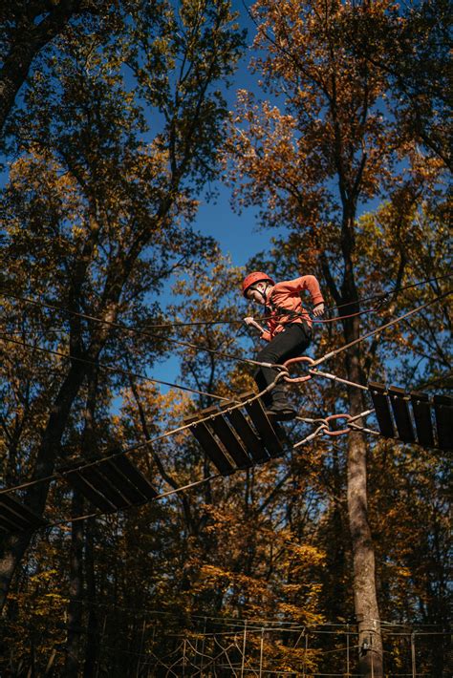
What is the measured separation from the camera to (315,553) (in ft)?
46.8

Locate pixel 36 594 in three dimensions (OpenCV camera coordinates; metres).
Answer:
(-4.63, 6.24, 15.30)

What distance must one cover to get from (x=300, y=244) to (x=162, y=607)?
9095mm

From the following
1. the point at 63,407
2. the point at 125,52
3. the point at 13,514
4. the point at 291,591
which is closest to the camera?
the point at 13,514

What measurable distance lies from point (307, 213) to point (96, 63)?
558cm

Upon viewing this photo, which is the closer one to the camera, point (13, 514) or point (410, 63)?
point (13, 514)

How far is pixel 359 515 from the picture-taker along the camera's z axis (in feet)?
34.1

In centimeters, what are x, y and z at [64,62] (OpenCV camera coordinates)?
(-309, -529, 1198)

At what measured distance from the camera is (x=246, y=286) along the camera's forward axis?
575 centimetres

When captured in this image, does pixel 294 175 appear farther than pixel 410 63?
Yes

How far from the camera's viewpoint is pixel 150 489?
17.2 feet

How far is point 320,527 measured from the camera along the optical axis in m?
19.4

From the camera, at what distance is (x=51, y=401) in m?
15.6

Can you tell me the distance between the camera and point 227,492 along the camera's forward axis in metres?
19.8

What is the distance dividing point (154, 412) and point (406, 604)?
928 cm

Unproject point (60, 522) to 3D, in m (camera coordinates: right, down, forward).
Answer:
(-1.27, 1.41, 4.82)

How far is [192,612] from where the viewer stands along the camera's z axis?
14.3 metres

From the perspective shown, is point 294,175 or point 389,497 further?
point 389,497

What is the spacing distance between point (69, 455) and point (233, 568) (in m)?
5.32

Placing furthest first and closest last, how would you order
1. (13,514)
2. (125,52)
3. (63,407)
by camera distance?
(125,52) > (63,407) > (13,514)

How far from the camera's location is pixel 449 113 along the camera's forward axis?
11.9 metres

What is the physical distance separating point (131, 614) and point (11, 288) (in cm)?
830

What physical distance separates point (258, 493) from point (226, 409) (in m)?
14.9
